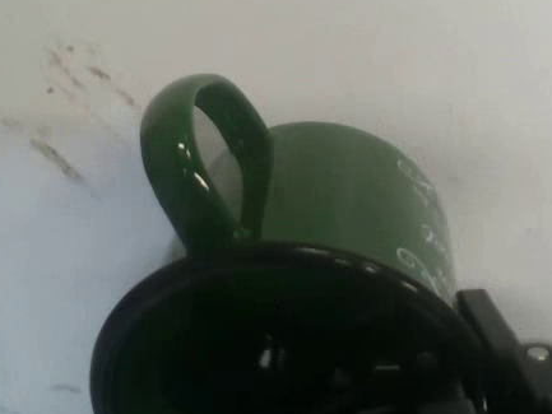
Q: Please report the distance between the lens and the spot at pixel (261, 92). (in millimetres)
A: The camera is 256 millimetres from the spot at pixel (261, 92).
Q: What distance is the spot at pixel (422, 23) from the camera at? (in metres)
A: Around 0.245 metres.
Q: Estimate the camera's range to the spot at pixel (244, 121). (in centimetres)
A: Approximately 19.2 centimetres.
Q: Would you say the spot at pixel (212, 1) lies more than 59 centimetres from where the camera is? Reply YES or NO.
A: NO.
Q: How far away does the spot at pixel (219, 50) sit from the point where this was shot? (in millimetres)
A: 255 millimetres from the camera.
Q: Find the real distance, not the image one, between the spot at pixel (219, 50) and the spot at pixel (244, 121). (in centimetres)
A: It comes to 7.1 centimetres.
